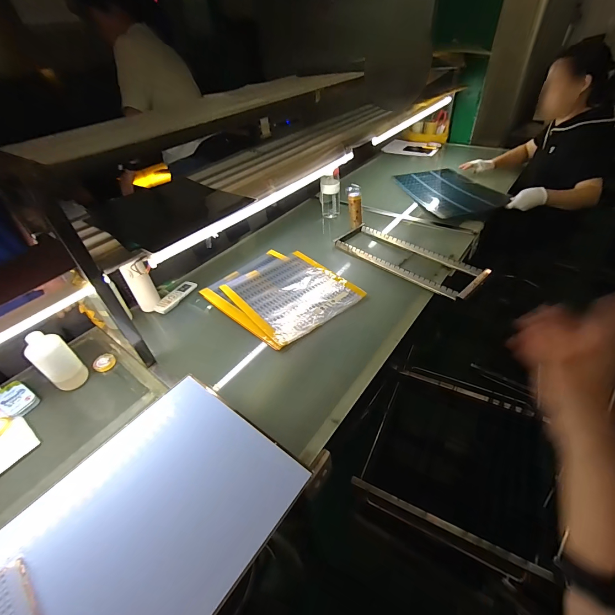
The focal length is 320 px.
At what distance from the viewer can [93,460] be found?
709mm

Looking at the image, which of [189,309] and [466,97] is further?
[466,97]

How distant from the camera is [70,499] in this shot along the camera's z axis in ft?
2.27

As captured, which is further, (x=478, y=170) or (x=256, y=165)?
(x=478, y=170)

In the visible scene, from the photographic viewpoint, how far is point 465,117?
222.2 cm

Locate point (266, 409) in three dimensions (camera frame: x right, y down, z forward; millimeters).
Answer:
(-106, 261, 810)

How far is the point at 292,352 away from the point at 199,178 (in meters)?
0.65

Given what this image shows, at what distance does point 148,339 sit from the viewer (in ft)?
3.47

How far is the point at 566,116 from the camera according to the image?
1428 mm

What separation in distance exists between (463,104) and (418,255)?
1691mm

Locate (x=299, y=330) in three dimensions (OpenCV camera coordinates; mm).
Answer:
(-25, 66, 923)

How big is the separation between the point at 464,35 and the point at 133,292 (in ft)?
8.61

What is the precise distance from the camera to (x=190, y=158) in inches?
67.43

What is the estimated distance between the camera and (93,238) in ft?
2.46

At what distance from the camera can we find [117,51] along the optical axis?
4.420 ft

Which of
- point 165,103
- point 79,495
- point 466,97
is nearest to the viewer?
point 79,495

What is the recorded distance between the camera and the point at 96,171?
54.34 inches

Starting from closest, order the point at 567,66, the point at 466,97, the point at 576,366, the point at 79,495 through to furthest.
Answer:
1. the point at 576,366
2. the point at 79,495
3. the point at 567,66
4. the point at 466,97

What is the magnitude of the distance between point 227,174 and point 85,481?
0.93 m

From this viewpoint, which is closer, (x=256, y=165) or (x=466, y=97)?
(x=256, y=165)

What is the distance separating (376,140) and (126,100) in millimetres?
1151

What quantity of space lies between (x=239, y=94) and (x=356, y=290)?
4.741ft

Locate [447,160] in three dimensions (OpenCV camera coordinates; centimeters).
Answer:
(108.0, -113.1, 246.2)
